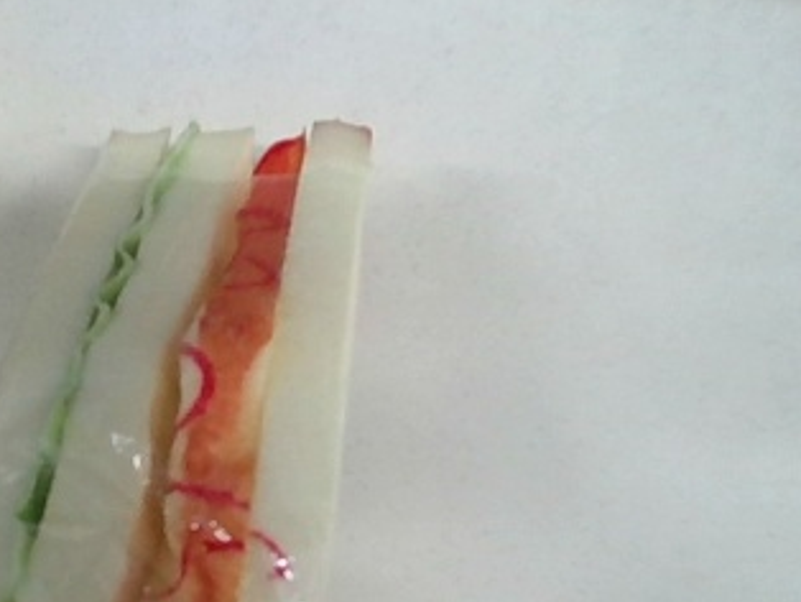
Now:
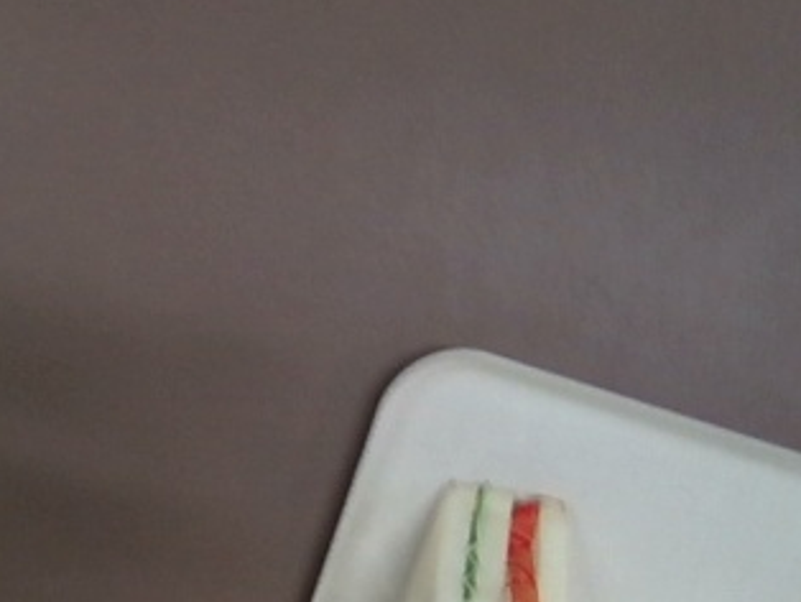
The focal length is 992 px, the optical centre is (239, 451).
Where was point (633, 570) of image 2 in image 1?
[476, 238]
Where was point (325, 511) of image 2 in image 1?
out of view
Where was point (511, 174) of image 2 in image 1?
out of view
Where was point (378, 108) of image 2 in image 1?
out of view
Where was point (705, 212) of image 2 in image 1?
out of view
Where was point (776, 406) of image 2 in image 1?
out of view
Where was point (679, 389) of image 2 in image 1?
out of view
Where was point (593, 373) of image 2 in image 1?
out of view
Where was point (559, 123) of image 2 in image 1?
out of view
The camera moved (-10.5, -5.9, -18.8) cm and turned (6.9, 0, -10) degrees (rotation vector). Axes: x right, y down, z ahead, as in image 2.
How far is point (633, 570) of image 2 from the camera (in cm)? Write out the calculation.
Match in image 1: (476, 238)
Lens distortion: small
Without the rotation = (476, 238) rotated by (-6.9, 0, 10) degrees = (495, 403)
Shift in y = 403 − 570 = -167 px
Pixels from centre = 403 − 451 = -48 px
Depth = (focal length × move down − pixels from centre × move ahead) / shift = (992 × (-5.9) − (-48) × (-18.8)) / (-167) = (-5852.8 − 902.4) / (-167) = -6755.2 / (-167) = 40.5 cm
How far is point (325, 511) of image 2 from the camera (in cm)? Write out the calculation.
Match in image 1: out of view, so can't triangulate
Estimated depth ≈ 41.0 cm
